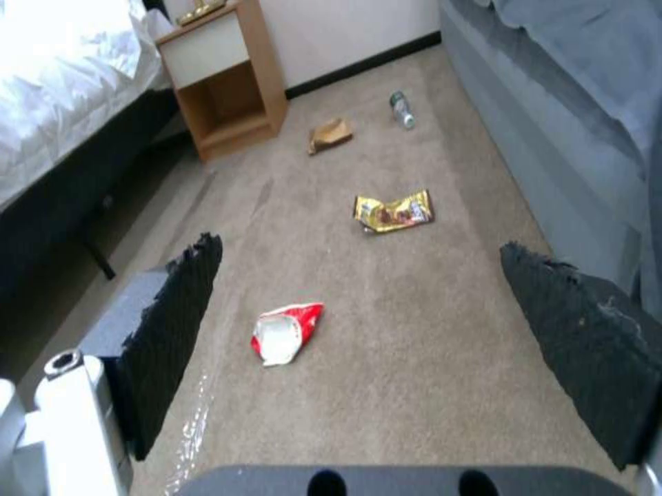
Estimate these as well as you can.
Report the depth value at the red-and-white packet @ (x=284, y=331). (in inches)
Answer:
I'd say 27.5 in.
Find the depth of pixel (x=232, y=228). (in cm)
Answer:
It's roughly 112.2 cm from the lens.
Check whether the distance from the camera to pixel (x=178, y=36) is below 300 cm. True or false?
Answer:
true
